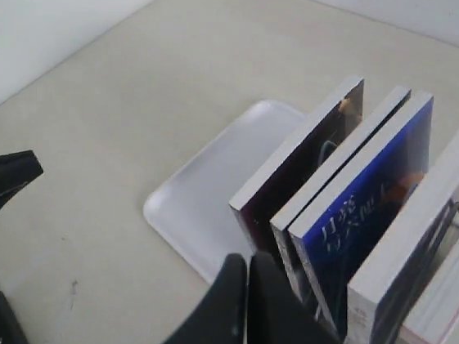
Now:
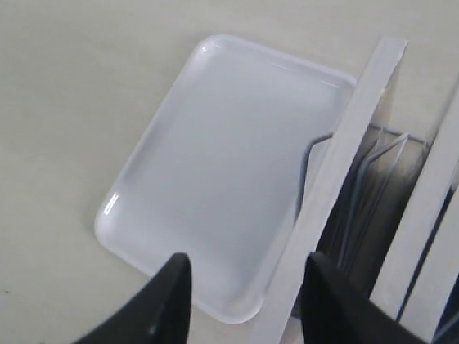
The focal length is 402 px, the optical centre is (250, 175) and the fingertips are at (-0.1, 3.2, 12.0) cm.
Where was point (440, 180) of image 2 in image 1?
[358, 139]
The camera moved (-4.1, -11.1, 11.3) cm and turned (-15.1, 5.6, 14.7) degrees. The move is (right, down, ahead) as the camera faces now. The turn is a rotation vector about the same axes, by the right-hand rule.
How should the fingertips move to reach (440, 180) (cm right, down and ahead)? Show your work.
Same point in image 1: (358, 139)
Lens distortion: small
Without the rotation = (358, 139) rotated by (15.1, -5.6, -14.7) degrees = (296, 7)
Disparity in y = 7 − 180 = -173 px
Pixels from centre = 7 − 175 = -168 px
Depth = (focal length × move down − pixels from centre × move ahead) / disparity = (402 × (-11.1) − (-168) × 11.3) / (-173) = (-4462.2 − (-1898.4)) / (-173) = -2563.8 / (-173) = 14.8 cm
Right of the camera = (x − centre x) × depth / focal length = (440 − 250) × 14.8 / 402 = 7.0 cm
Down from the camera = (y − centre y) × depth / focal length = (180 − 175) × 14.8 / 402 = 0.2 cm
From the fingertips = (right, down, depth) − fingertips = (7.0, 0.2, 14.8) − (-0.1, 3.2, 12.0) = (7.1, -3.0, 2.8) cm
Between the fingers? no
